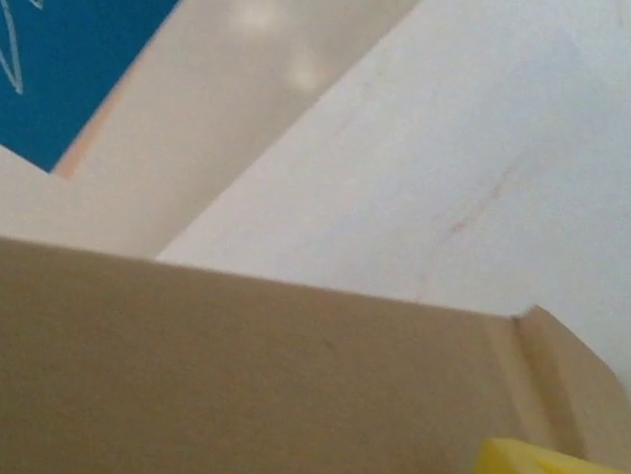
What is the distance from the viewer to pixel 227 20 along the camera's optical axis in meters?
0.460

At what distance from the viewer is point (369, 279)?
298mm

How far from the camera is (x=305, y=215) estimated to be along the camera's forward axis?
1.270ft

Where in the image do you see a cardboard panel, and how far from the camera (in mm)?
(188, 412), 75 mm

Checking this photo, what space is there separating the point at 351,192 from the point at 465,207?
0.100 metres

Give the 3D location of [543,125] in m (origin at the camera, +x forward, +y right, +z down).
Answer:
(0.265, 0.104, -0.051)

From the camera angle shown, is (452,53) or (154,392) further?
(452,53)

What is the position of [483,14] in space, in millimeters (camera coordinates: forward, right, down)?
(355, 102, -135)

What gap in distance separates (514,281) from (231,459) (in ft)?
0.590

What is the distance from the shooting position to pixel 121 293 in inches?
3.11

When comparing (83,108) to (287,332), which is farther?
(83,108)

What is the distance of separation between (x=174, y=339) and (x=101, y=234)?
55.2 cm

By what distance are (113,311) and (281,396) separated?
0.098ft

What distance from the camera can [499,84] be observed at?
30.6 centimetres

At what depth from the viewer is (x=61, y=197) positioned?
1.832 feet

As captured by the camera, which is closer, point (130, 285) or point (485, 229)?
point (130, 285)

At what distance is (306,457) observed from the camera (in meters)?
0.083

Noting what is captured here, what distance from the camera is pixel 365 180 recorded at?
0.354 m
